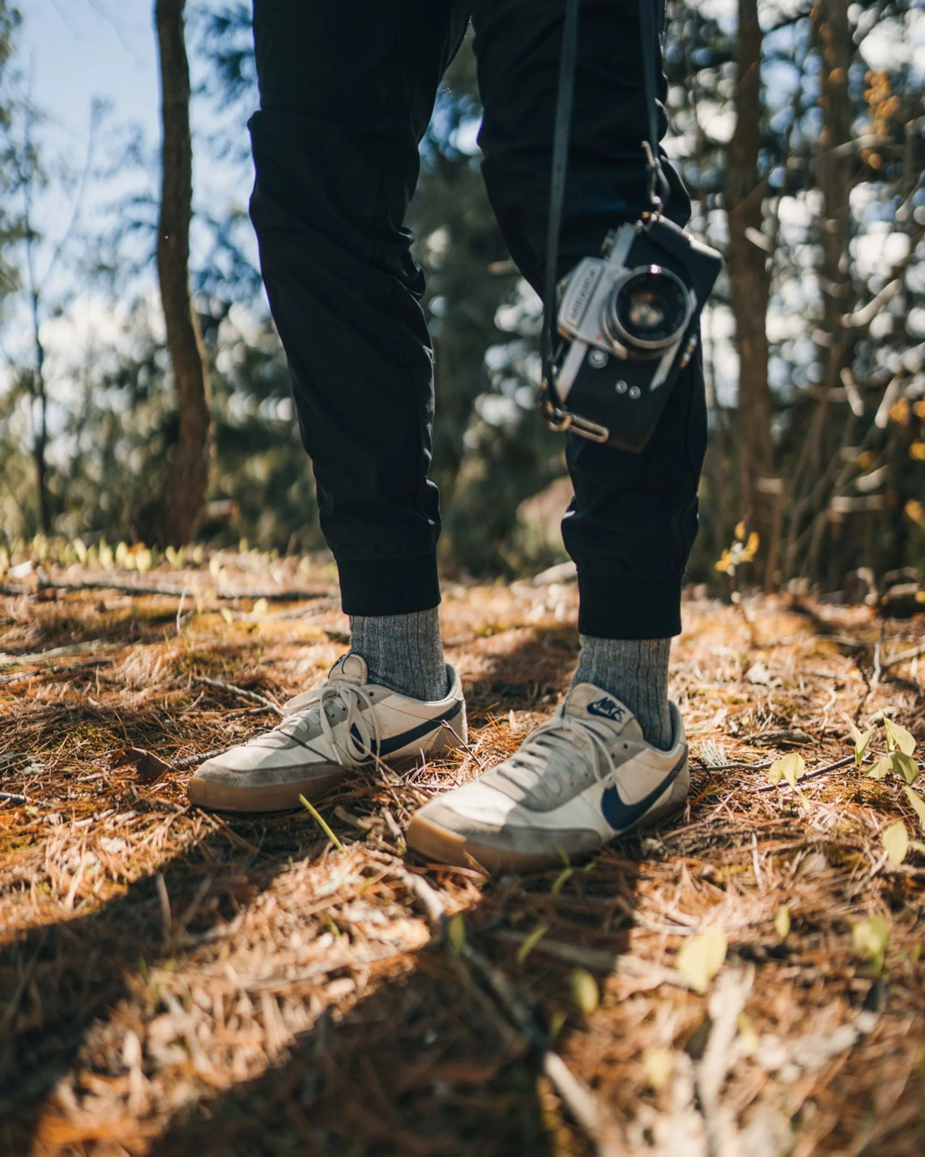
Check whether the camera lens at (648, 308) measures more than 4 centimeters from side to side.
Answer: yes
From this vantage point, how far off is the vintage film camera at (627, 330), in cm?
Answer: 69.0 centimeters
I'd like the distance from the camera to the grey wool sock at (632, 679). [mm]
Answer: 780 millimeters
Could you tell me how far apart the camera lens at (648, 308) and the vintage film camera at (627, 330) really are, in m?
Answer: 0.022 meters
